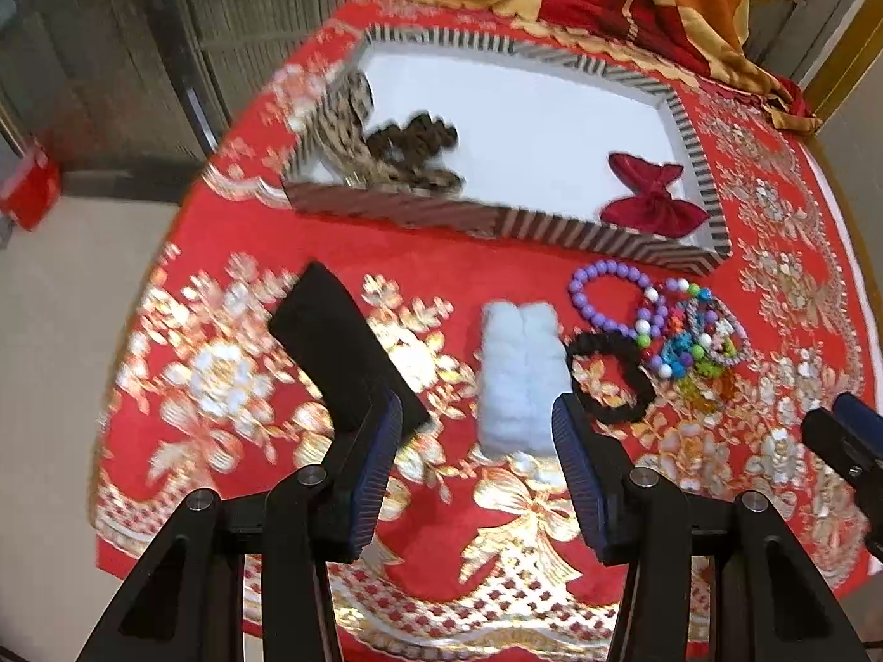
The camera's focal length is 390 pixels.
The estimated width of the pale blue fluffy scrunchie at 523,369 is 0.047 metres.
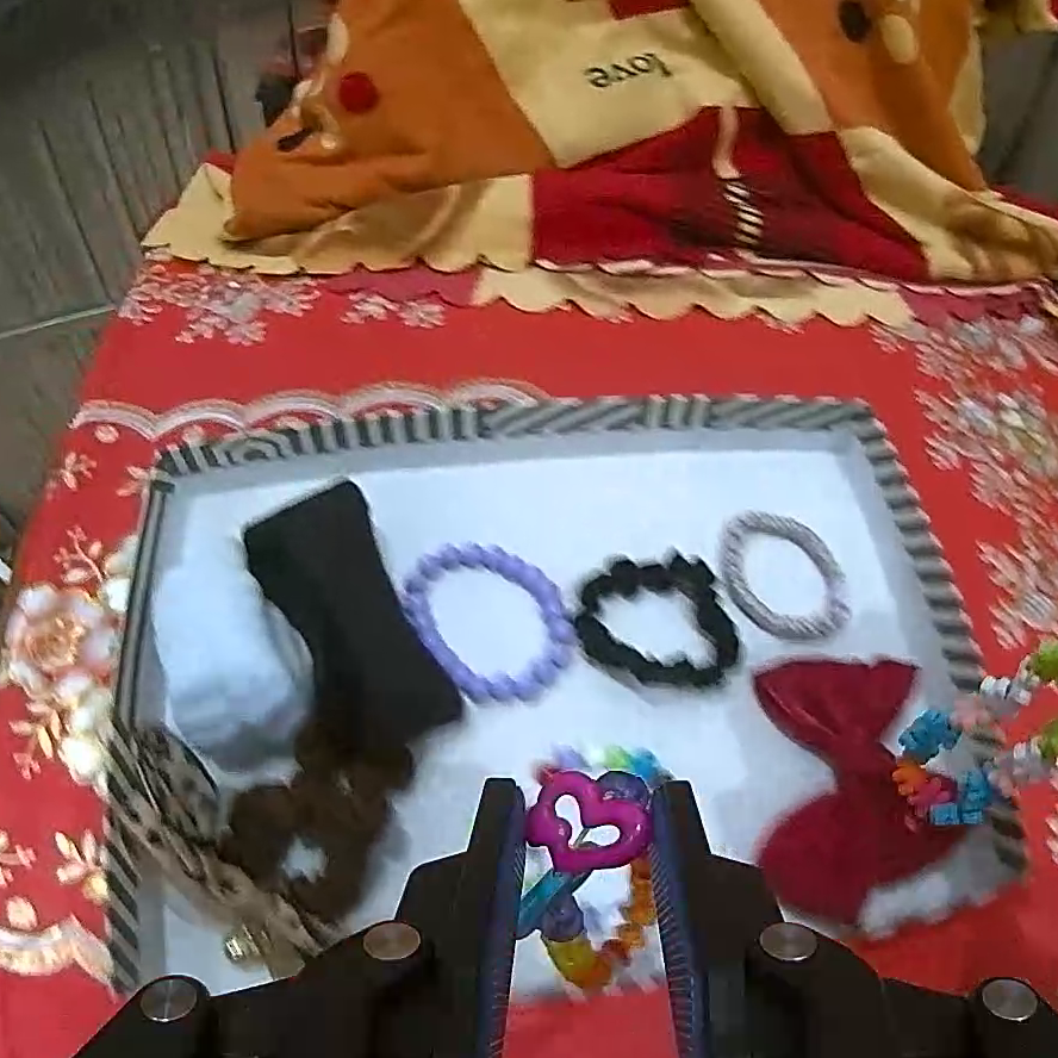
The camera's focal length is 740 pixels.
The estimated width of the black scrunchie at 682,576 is 0.063 metres.
